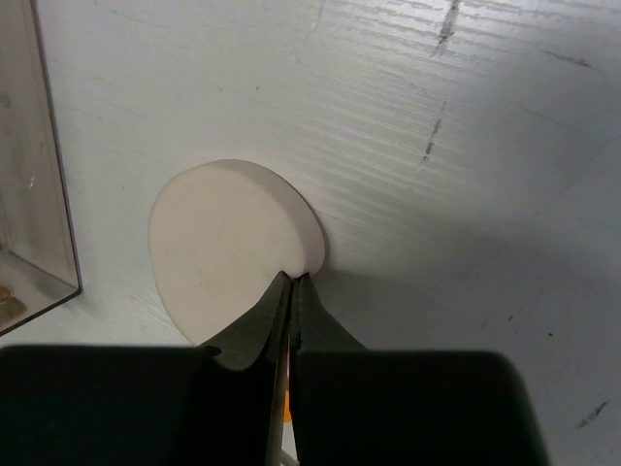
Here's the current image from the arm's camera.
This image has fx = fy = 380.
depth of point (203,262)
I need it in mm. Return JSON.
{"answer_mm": 157}
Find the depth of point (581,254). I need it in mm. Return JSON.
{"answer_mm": 106}
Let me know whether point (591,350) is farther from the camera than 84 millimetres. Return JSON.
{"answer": true}
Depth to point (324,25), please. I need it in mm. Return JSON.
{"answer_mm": 115}
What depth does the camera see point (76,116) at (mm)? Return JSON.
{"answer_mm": 180}
